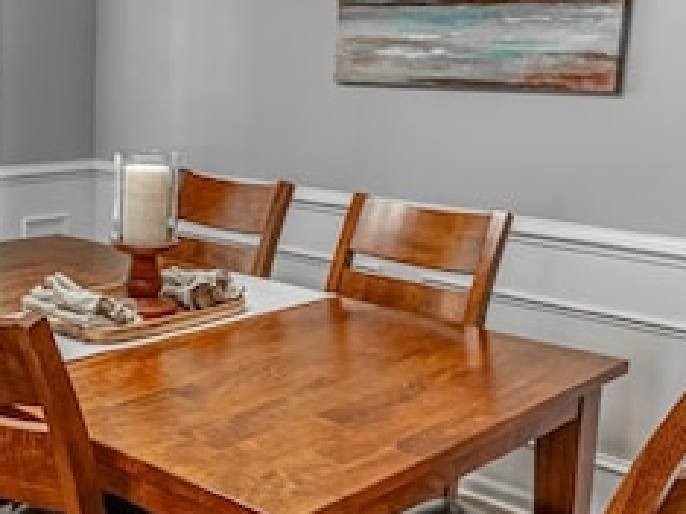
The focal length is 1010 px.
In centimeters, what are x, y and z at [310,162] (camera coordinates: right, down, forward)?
(-12, -32, 340)

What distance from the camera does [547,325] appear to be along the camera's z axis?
3.03 metres

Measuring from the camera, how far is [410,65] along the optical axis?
311 cm

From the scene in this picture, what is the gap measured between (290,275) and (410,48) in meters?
0.88

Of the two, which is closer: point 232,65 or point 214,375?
point 214,375

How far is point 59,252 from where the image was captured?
2.59 meters

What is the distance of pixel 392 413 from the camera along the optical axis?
165 cm

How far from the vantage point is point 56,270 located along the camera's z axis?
7.82 feet

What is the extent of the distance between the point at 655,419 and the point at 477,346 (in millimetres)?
1057

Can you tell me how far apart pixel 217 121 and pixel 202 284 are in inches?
62.8

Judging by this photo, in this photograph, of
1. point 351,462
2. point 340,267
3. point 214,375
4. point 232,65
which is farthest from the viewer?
point 232,65

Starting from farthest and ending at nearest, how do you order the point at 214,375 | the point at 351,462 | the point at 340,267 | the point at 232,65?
the point at 232,65 > the point at 340,267 > the point at 214,375 > the point at 351,462

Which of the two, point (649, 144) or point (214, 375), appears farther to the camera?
point (649, 144)

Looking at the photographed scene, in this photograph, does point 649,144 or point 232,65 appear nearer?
point 649,144

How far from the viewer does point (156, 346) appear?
1.87 metres

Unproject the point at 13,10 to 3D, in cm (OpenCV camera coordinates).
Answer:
(-122, -92, 358)

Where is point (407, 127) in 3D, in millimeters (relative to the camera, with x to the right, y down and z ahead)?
(177, -395, 3172)

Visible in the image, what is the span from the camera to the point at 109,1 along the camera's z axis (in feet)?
12.7

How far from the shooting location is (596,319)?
116 inches

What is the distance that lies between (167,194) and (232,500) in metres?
0.88

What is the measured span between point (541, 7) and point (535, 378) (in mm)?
1333

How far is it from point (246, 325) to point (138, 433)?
0.62 metres

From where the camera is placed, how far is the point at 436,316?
7.60 feet
